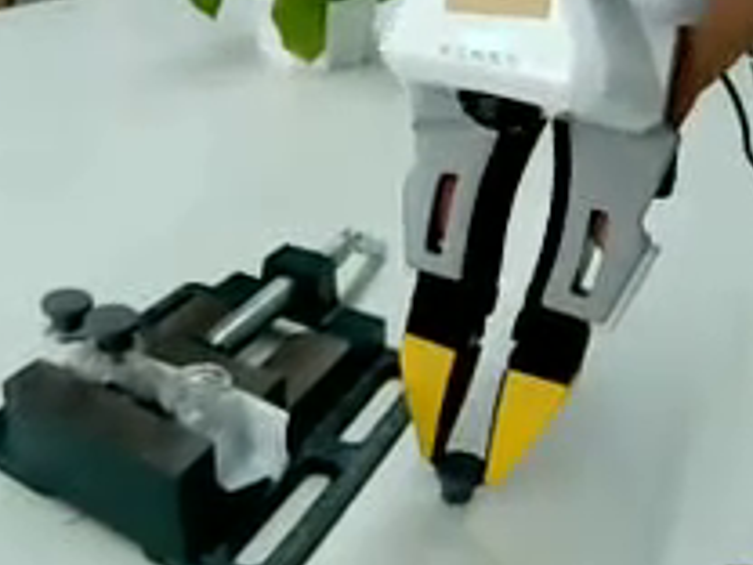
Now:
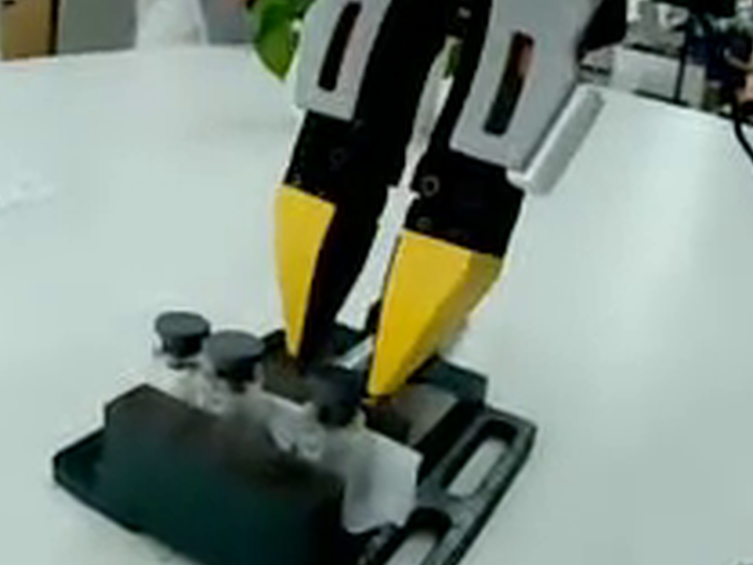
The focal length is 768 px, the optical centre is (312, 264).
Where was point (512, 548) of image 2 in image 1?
[408, 491]
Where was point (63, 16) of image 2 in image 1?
out of view
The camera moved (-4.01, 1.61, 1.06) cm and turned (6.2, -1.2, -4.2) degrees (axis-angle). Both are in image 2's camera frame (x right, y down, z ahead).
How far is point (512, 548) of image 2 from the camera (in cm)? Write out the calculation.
In image 1: (408, 491)
Lens distortion: too large to triangulate
Depth by eye ~ 27.5 cm
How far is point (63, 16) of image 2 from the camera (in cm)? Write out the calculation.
In image 1: out of view, so can't triangulate
Depth by eye ~ 452.1 cm
